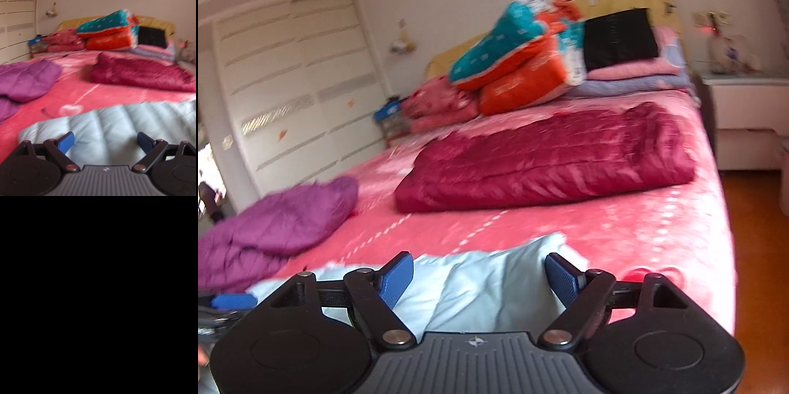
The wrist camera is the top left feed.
Distance from the surface at (79, 103) to the surface at (66, 52)? A rough figure will do.
Around 1197 mm, point to point.

Distance from the purple garment seen at (18, 81) to the surface at (120, 22)? A rough figure will do.
Around 1059 mm, point to point.

Distance from the surface at (105, 62) to the surface at (37, 175)? A rough figure will do.
Around 462 mm, point to point.

Distance from the surface at (73, 20) to the surface at (63, 82)? A rough figure will do.
Around 1854 mm, point to point.

Looking from the camera, how much further away is the surface at (66, 52) than the purple garment seen at (18, 81)? A rough figure will do.
Close to 1048 mm.

i need the depth for the surface at (105, 62)
A rough figure will do.
It's 462 mm away.

camera to the surface at (73, 20) distance pls
A rough figure will do.
1706 mm from the camera.

Determine whether the surface at (120, 22) is positioned at a distance of less than 400 mm from the camera. Yes or no?
No.

